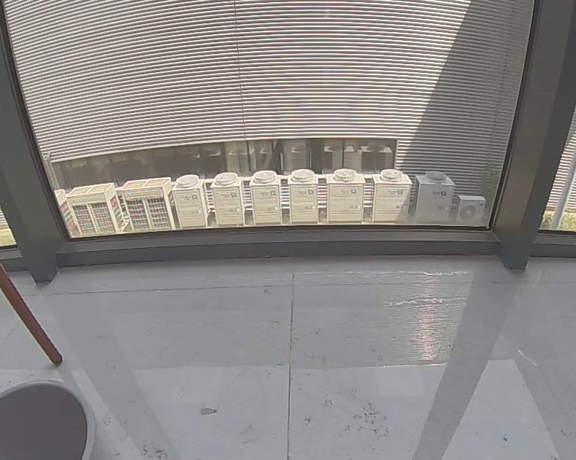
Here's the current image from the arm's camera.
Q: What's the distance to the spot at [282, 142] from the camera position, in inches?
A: 41.9 inches
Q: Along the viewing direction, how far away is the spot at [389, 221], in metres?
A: 1.149 metres
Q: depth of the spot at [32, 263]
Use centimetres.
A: 105.9 centimetres
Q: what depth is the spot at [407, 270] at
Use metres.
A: 1.044 metres
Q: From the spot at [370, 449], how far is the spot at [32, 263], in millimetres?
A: 1091 millimetres
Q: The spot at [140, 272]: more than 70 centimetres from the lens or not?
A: yes
